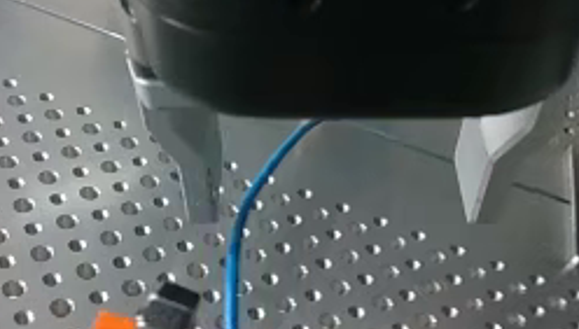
Please compute the straight-line distance between the spot at pixel x=414, y=309 and the spot at pixel x=428, y=253.
A: 2.2 cm B: 3.7 cm C: 1.3 cm D: 0.7 cm
B: 3.7 cm

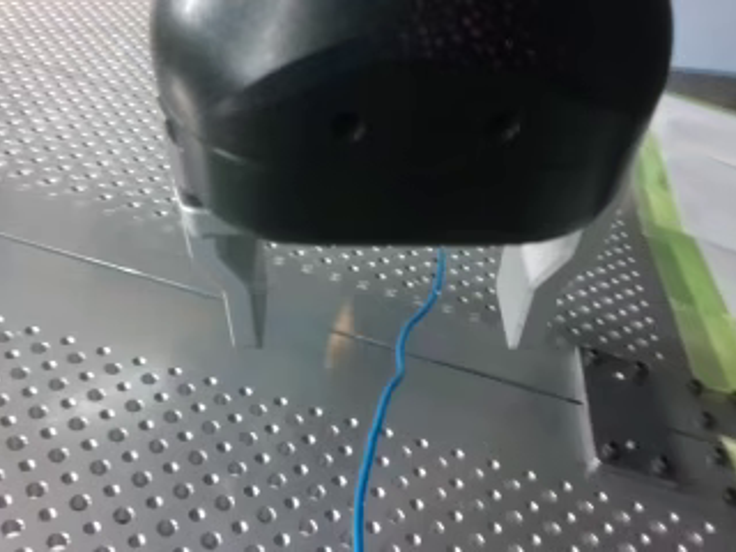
Please compute the straight-line distance between the spot at pixel x=465, y=449 and the spot at pixel x=599, y=300.
A: 43.4 cm B: 20.9 cm
B: 20.9 cm

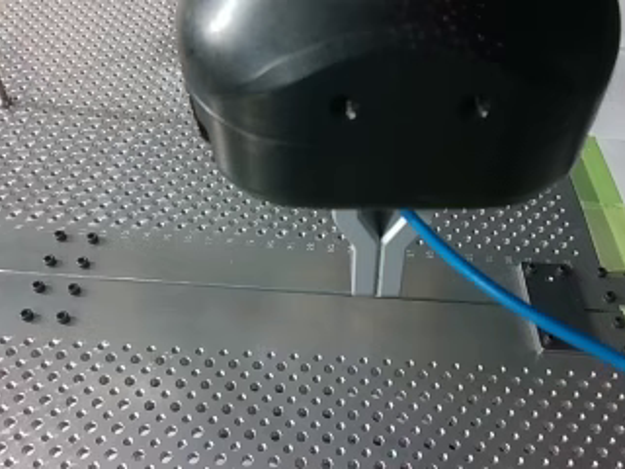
Please compute the straight-line distance between the green tape at x=608, y=210 and the spot at pixel x=479, y=213.
A: 8.4 cm B: 25.6 cm C: 44.9 cm D: 14.6 cm
D: 14.6 cm

